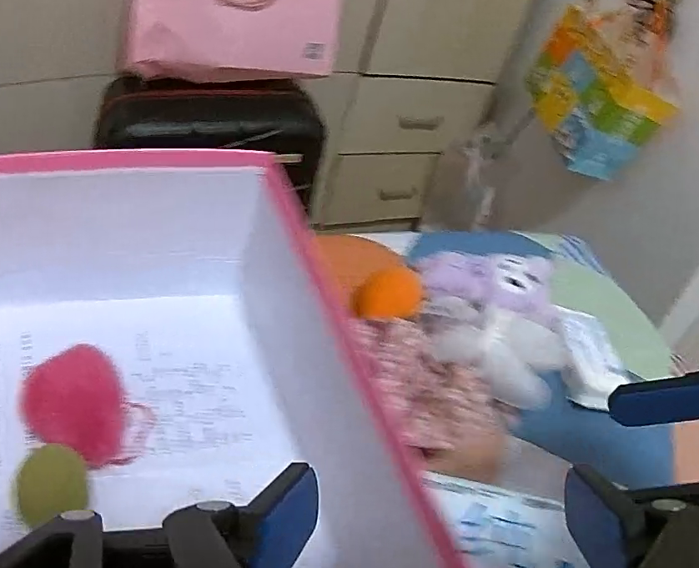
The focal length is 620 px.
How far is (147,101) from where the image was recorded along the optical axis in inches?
33.67

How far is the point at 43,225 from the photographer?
0.32m

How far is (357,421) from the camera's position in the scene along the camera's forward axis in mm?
249

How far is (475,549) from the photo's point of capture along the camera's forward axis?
0.28 metres

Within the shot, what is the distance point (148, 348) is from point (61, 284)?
69 mm

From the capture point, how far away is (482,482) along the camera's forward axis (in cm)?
34.1

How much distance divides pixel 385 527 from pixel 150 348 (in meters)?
0.20

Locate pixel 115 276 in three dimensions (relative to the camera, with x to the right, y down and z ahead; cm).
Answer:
(-14.4, -0.6, 36.5)

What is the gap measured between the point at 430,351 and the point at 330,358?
11.3cm

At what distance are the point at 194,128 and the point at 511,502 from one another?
713 mm

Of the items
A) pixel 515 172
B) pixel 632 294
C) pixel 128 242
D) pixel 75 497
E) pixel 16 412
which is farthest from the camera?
pixel 515 172

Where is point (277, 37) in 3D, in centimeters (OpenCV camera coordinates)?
(-11.5, -36.8, 88.2)

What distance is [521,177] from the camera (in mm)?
1282

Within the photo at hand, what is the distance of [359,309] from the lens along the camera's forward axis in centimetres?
40.9

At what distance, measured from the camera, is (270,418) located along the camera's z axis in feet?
1.12

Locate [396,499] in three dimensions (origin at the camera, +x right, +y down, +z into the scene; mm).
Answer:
(16, 79, 220)

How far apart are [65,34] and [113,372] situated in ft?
2.57

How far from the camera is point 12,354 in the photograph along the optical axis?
1.067 ft

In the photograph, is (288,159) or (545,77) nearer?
(288,159)

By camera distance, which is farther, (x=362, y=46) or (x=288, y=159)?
(x=362, y=46)

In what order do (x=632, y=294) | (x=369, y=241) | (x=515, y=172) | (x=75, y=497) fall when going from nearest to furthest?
(x=75, y=497) < (x=369, y=241) < (x=632, y=294) < (x=515, y=172)

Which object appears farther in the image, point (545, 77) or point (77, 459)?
point (545, 77)

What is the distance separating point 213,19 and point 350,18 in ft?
1.04
